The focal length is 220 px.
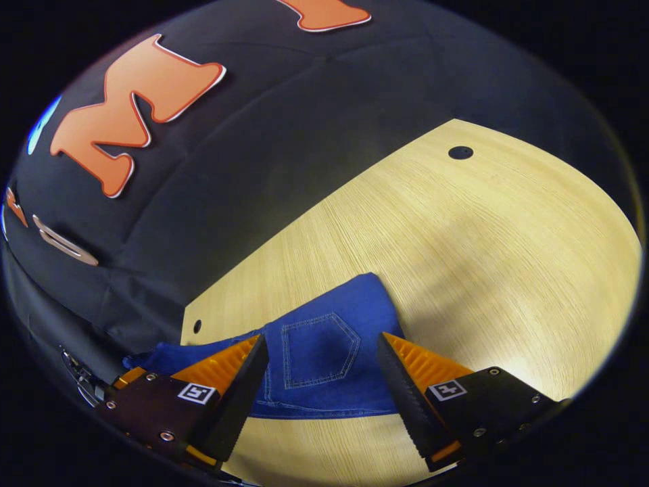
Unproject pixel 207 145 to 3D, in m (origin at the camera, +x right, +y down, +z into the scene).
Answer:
(-0.209, -0.204, 0.313)

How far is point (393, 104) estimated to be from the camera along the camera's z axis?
13.51 inches

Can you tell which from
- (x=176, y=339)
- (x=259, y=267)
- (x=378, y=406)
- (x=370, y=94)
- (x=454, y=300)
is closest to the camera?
(x=378, y=406)

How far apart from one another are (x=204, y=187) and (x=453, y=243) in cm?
44.9

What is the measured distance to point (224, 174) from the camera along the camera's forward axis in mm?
370

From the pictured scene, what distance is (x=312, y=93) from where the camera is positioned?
0.30 metres

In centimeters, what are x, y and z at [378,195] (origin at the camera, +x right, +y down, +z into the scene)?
(10.4, -10.4, 39.6)

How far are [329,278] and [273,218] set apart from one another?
23.3 centimetres

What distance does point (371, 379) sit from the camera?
178 millimetres

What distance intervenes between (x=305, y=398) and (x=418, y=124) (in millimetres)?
609

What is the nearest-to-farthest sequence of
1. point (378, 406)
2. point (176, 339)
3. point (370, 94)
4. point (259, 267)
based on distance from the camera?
1. point (378, 406)
2. point (370, 94)
3. point (259, 267)
4. point (176, 339)

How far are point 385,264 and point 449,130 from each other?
0.40 m

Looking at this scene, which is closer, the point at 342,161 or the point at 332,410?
the point at 332,410

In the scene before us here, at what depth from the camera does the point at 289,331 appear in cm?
27.9

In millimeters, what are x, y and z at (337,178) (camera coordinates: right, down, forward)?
(30, -164, 465)

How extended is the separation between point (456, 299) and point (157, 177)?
53.9 cm

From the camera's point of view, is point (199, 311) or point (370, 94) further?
point (199, 311)

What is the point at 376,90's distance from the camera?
12.26 inches

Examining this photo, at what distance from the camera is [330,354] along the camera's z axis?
0.23 m

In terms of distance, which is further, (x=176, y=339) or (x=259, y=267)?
(x=176, y=339)

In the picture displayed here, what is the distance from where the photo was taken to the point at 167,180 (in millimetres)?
327

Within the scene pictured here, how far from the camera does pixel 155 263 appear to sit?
46.4cm

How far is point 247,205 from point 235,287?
24.4cm
